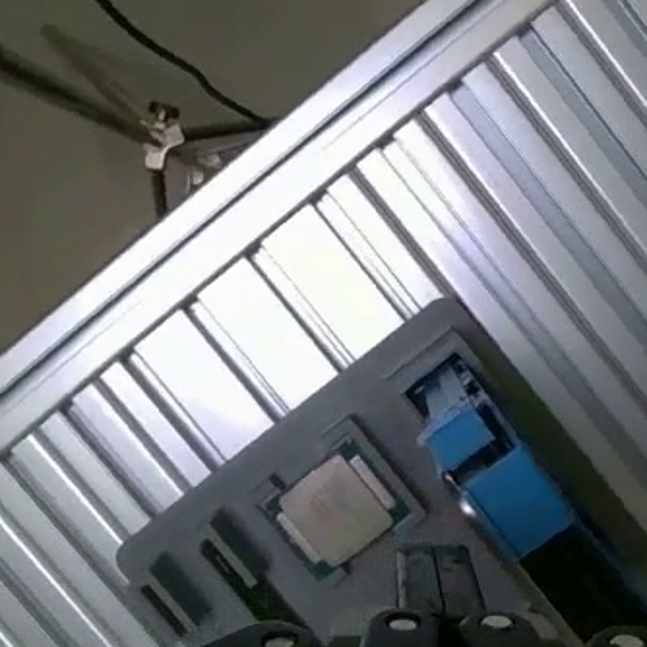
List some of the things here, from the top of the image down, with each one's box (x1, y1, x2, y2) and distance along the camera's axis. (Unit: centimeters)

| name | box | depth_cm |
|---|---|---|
| metal clamp | [143, 103, 186, 172] | 83.6 |
| blue plastic part | [420, 405, 494, 471] | 20.4 |
| blue plastic part | [463, 447, 575, 560] | 20.7 |

